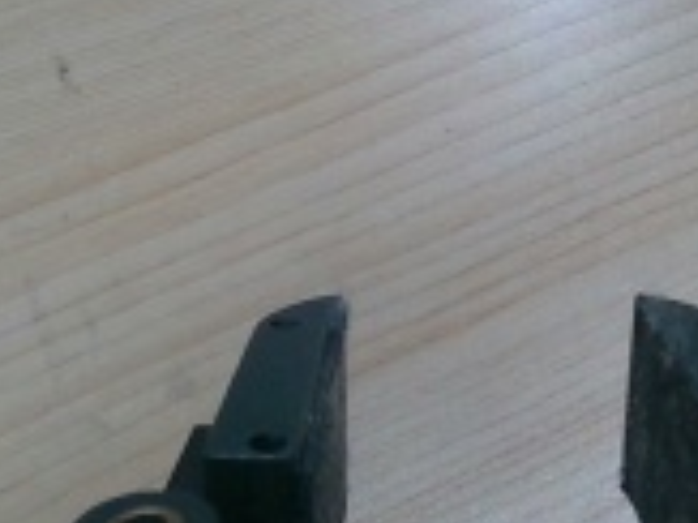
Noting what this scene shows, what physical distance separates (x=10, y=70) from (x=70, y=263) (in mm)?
68

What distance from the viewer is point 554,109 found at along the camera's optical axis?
208mm

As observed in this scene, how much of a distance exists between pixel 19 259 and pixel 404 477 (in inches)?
3.74

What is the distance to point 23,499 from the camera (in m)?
0.161

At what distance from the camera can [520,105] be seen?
210mm

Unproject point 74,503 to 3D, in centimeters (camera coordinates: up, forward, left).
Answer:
(-4.2, 15.9, 4.7)

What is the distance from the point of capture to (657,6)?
0.227 meters

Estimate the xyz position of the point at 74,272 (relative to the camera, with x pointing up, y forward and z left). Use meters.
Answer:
(-0.002, 0.192, 0.056)

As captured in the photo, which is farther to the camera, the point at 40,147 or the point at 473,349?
the point at 40,147

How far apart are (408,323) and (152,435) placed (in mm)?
51

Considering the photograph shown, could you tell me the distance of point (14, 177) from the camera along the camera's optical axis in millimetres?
212

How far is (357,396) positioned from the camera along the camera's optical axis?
6.56 inches

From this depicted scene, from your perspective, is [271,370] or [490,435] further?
[490,435]

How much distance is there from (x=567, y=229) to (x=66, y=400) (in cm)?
10.2

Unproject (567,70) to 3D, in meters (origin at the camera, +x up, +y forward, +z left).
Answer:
(0.044, 0.216, -0.051)

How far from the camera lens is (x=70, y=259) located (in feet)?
0.639

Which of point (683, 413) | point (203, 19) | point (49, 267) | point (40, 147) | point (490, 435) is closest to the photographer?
point (683, 413)

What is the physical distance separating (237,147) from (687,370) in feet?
0.461

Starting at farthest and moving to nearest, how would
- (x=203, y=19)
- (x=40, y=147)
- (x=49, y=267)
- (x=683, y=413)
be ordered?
(x=203, y=19)
(x=40, y=147)
(x=49, y=267)
(x=683, y=413)

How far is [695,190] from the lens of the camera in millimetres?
189

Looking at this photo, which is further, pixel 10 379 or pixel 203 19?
pixel 203 19

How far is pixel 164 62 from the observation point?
232 mm

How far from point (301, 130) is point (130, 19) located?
65 millimetres
